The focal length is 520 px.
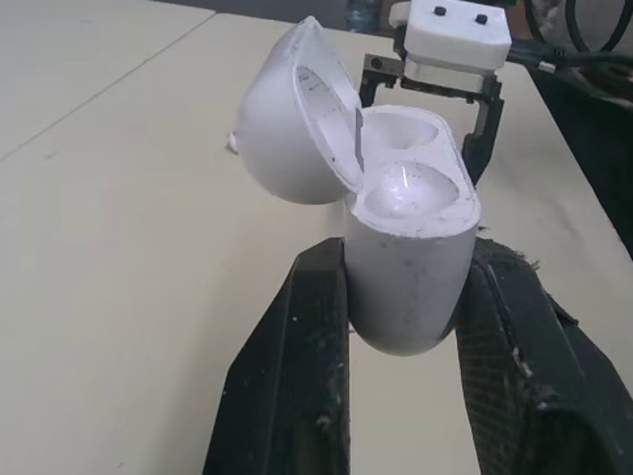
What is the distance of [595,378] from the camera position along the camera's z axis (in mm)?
61

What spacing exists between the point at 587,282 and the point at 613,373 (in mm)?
235

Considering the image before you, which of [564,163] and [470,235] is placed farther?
[564,163]

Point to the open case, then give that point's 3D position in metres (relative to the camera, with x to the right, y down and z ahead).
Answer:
[406,239], at (0.012, 0.000, 0.070)

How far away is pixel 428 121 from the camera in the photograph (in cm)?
9.9

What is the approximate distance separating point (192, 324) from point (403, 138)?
0.503ft

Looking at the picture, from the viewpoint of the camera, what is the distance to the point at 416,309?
77mm

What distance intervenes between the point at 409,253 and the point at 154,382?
0.154 metres

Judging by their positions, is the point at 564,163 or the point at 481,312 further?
the point at 564,163

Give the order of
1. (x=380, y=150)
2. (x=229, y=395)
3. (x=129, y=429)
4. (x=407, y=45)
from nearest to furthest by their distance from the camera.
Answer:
(x=229, y=395) < (x=380, y=150) < (x=129, y=429) < (x=407, y=45)

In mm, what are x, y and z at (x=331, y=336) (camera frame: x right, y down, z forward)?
(2, 12, 66)

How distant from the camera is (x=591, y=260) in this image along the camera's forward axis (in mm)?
286

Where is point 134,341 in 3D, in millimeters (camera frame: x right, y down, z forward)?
(-72, 41, 213)

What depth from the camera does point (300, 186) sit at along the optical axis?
80 millimetres

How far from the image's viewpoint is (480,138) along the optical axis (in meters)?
0.294

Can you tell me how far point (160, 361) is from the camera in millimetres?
206

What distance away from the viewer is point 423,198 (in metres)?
0.077

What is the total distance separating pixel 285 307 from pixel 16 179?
0.922 ft
